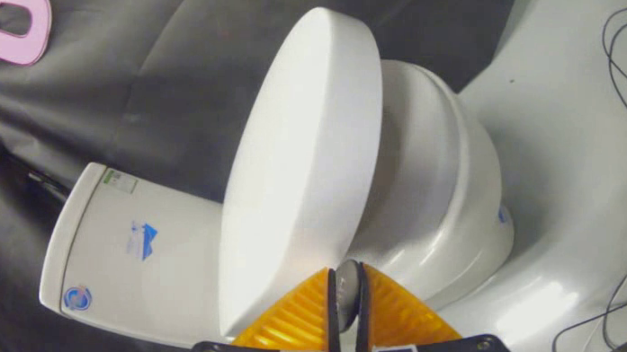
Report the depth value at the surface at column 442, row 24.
From the viewpoint of this photo, the surface at column 442, row 24 is 56 centimetres away.
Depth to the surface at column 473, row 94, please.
In this image, the depth of the surface at column 473, row 94 is roughly 67 centimetres.
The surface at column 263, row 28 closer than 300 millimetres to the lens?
No.
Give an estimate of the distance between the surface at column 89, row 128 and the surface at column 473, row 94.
As the crow flies, the surface at column 89, row 128 to the surface at column 473, row 94 is 110 centimetres.
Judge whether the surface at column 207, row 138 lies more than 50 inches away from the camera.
No.
